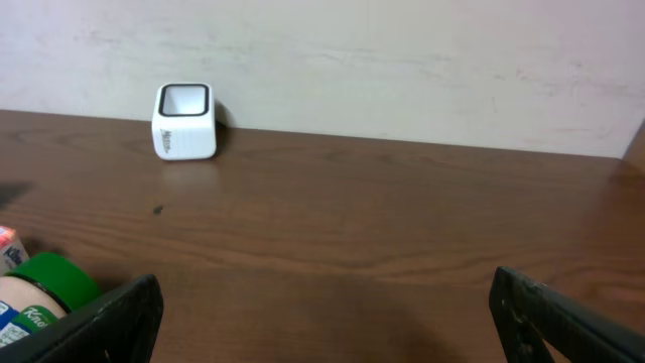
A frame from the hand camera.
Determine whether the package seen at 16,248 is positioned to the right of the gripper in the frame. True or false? false
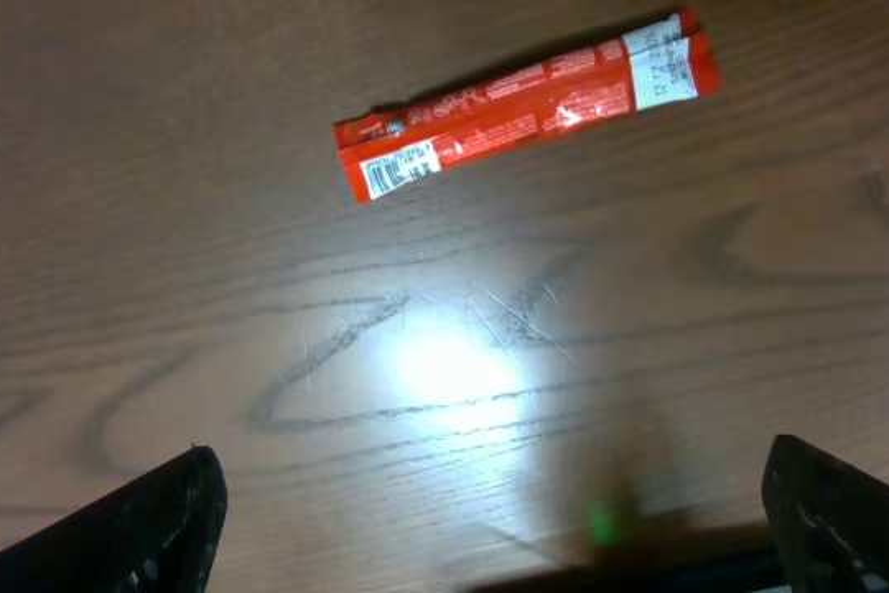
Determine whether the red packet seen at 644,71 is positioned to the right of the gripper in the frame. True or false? true
